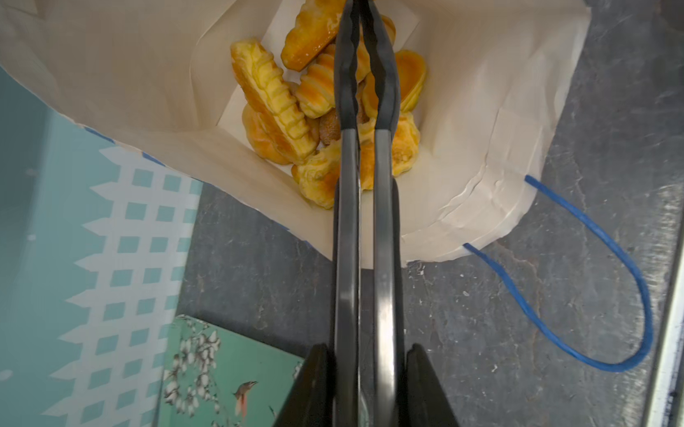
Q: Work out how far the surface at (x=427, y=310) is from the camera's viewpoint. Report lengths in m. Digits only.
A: 0.329
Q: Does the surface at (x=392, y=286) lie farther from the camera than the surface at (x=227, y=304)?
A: no
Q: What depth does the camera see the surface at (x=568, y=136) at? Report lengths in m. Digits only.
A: 0.264
